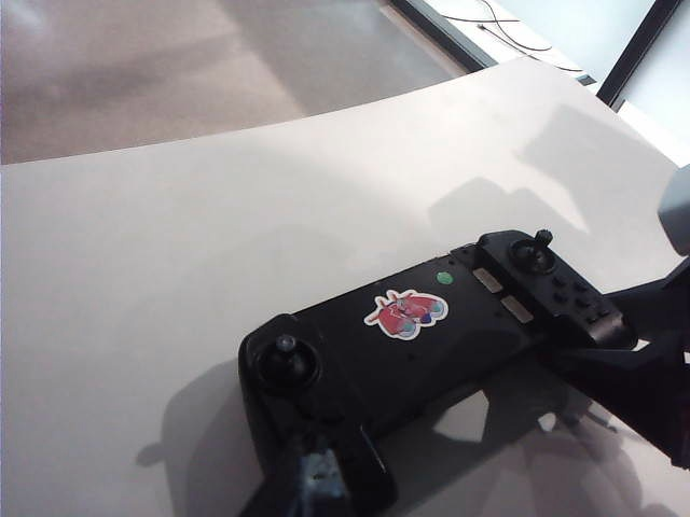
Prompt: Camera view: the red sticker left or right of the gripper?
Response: right

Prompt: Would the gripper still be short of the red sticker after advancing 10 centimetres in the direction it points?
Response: yes

